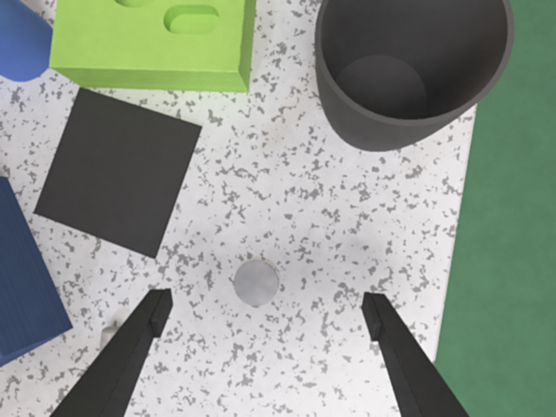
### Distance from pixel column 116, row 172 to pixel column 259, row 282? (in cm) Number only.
10.9

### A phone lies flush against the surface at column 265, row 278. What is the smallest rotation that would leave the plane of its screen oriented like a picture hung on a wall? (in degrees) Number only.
90

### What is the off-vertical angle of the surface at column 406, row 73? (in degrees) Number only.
90

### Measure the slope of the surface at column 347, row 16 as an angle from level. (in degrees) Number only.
87

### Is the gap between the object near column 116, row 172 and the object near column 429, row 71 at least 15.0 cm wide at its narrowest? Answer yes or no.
No

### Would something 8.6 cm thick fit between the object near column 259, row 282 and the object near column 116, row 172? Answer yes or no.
No

